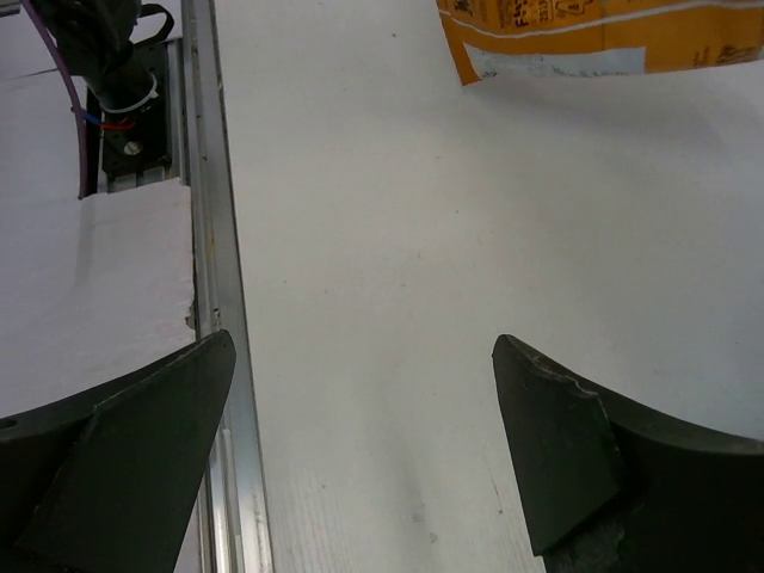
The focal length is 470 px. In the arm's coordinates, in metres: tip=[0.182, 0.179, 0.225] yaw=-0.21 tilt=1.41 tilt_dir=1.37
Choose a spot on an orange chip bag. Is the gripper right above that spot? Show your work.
Orange chip bag: pixel (579, 38)
Spot straight below the gripper: (385, 464)
Gap right in the picture ≈ 0.164 m
Gap up in the picture ≈ 0.319 m
Picture right, in the arm's axes = (cos(yaw), sin(yaw)) = (cos(-0.21), sin(-0.21)) = (0.978, -0.208)
Picture up, in the arm's axes = (-sin(yaw), cos(yaw)) = (0.208, 0.978)
Move = gap right × picture right + gap up × picture up = 0.164 × (0.978, -0.208) + 0.319 × (0.208, 0.978) = (0.227, 0.278) m
Target = tip + move = (0.182, 0.179) + (0.227, 0.278) = (0.409, 0.457) m
Distance to move = √(0.227² + 0.278²) = 0.359 m
Lined up (within 0.02 m)? 0.359 ≥ 0.02, so no
